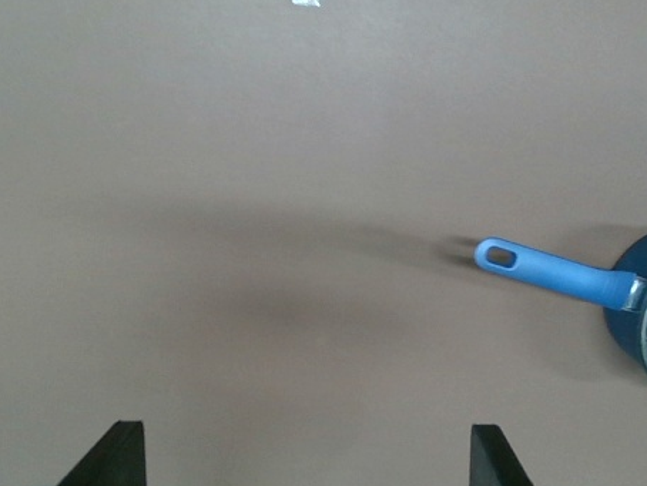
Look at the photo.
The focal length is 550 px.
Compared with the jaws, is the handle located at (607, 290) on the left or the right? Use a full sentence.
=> Horizontally, the handle located at (607, 290) is offset from the gripper to the right.
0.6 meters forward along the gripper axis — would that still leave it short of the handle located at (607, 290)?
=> nope
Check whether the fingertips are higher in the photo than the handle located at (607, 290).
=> Nope.
